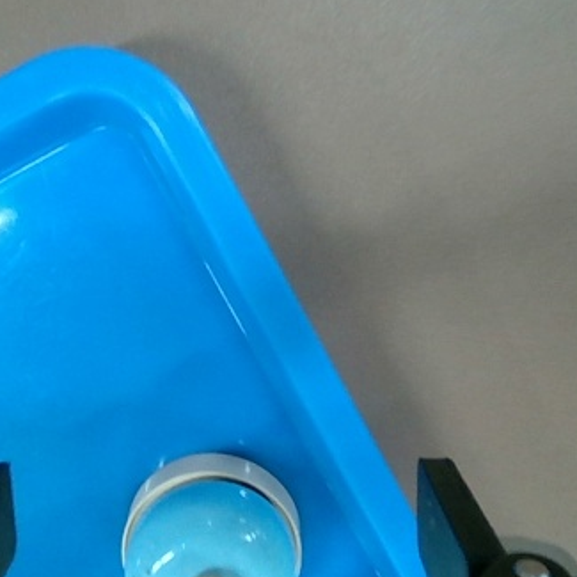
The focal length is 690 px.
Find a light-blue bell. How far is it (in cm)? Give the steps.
Position in the image: (212, 551)
Edge pixels: (121, 549), (300, 549)
Apparent size = 300 − 121 = 179 px
Actual size ≈ 6.2 cm
Distance from the camera = focal length × actual size ÷ apparent size = 690 × 6.2 ÷ 179 = 23.9 cm
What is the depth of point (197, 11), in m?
0.230
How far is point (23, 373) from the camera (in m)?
0.247
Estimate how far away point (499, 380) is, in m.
0.249
